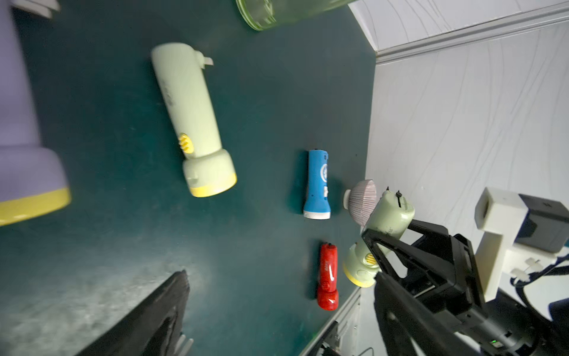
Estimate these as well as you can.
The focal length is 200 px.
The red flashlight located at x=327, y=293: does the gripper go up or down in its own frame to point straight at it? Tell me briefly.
The gripper should go down.
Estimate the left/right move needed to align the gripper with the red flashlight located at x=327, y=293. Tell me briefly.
My estimate is 9.7 cm to the right.
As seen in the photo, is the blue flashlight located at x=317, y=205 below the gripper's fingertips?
No.
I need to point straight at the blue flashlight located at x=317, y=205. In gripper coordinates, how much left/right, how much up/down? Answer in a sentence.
It's 6.1 cm to the right and 11.5 cm down in the gripper's frame.
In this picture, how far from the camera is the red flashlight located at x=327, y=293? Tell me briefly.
That's 42.5 cm.
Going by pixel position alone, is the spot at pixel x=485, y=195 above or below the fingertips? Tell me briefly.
The spot at pixel x=485, y=195 appears above the fingertips in the photo.
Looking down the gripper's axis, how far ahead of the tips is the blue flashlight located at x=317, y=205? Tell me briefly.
Roughly 21.9 cm.
